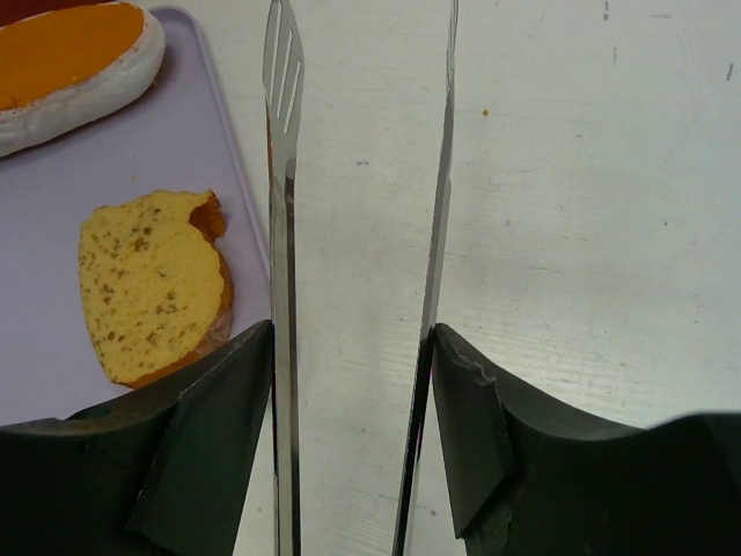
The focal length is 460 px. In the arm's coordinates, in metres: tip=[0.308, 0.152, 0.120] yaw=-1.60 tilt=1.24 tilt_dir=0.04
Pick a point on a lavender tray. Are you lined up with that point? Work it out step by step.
Lavender tray: pixel (168, 141)
Spot straight below the gripper: (393, 378)
Offset right in the picture ≈ -0.154 m
Offset up in the picture ≈ 0.163 m
Picture right, in the arm's axes = (cos(yaw), sin(yaw)) = (cos(-1.60), sin(-1.60)) = (-0.029, -1.000)
Picture up, in the arm's axes = (-sin(yaw), cos(yaw)) = (1.000, -0.029)
Move = offset right × picture right + offset up × picture up = -0.154 × (-0.029, -1.000) + 0.163 × (1.000, -0.029) = (0.167, 0.149) m
Goal = tip + move = (0.308, 0.152) + (0.167, 0.149) = (0.475, 0.301) m
Length of the move = √(0.167² + 0.149²) = 0.224 m
Lined up (within 0.02 m)? 0.224 ≥ 0.02, so no
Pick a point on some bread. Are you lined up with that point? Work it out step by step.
Bread: pixel (155, 280)
Spot straight below the gripper: (393, 378)
Offset right in the picture ≈ -0.130 m
Offset up in the picture ≈ 0.052 m
Picture right, in the arm's axes = (cos(yaw), sin(yaw)) = (cos(-1.60), sin(-1.60)) = (-0.029, -1.000)
Picture up, in the arm's axes = (-sin(yaw), cos(yaw)) = (1.000, -0.029)
Move = offset right × picture right + offset up × picture up = -0.130 × (-0.029, -1.000) + 0.052 × (1.000, -0.029) = (0.056, 0.128) m
Goal = tip + move = (0.308, 0.152) + (0.056, 0.128) = (0.364, 0.280) m
Length of the move = √(0.056² + 0.128²) = 0.140 m
Lined up (within 0.02 m)? 0.140 ≥ 0.02, so no
